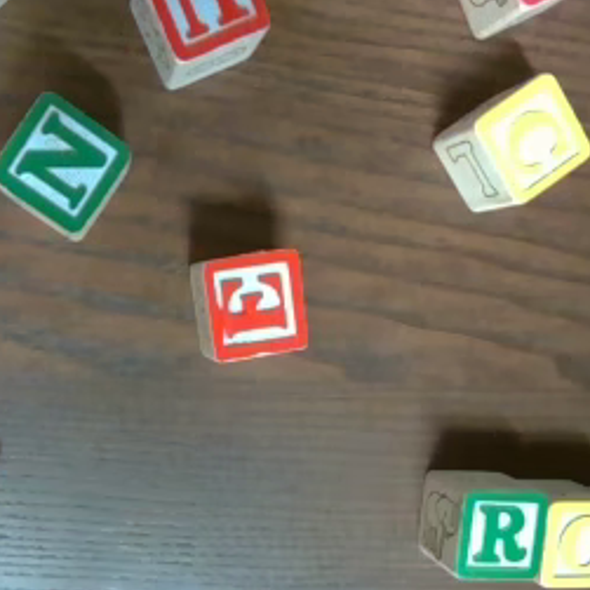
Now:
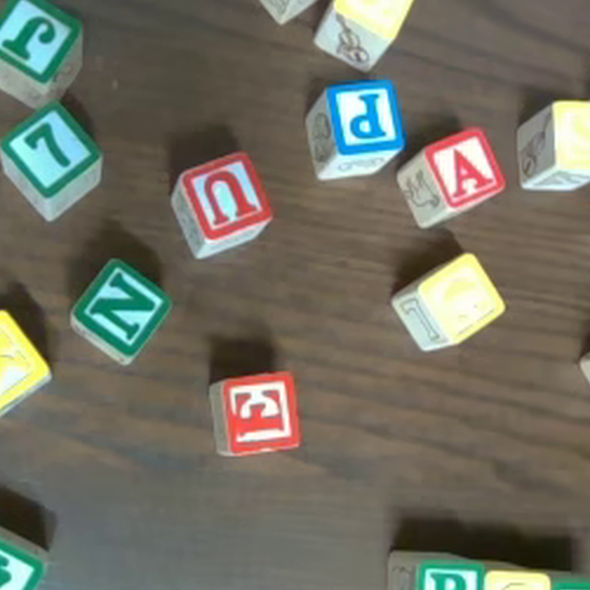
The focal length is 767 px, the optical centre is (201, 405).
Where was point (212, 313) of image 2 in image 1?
[191, 167]
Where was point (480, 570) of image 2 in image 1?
[543, 500]
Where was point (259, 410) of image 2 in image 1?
[254, 301]
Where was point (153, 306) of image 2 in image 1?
[106, 160]
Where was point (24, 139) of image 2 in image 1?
out of view
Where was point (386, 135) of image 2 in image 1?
out of view
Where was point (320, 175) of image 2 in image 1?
out of view
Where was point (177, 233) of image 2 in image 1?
[140, 53]
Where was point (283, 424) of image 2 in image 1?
[285, 319]
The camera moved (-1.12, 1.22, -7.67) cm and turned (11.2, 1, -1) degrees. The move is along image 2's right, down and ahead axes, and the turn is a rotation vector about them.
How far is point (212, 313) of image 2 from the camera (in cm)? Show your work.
In image 1: (191, 167)
Lens distortion: small
Without the rotation = (191, 167) rotated by (-11.2, -1, 1) degrees = (181, 324)
Parallax in x = 181 - 212 = -31 px
Pixels from centre = 181 - 201 = -20 px
Depth = (focal length · move right - pixels from centre · move ahead) / parallax = (767 · (-1.12) - (-20) · (-7.67)) / (-31) = (-859.04 - 153.4) / (-31) = -1012.44 / (-31) = 32.7 cm
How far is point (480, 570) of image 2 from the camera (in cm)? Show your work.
In image 1: (543, 500)
Lens distortion: small
Without the rotation = (543, 500) rotated by (-11.2, -1, 1) degrees = (539, 663)
Parallax in y = 663 - 570 = 93 px
Pixels from centre = 663 - 405 = 258 px
Depth = (focal length · move down - pixels from centre · move ahead) / parallax = (767 · 1.22 - 258 · (-7.67)) / 93 = (935.74 - (-1978.86)) / 93 = 2914.6 / 93 = 31.3 cm
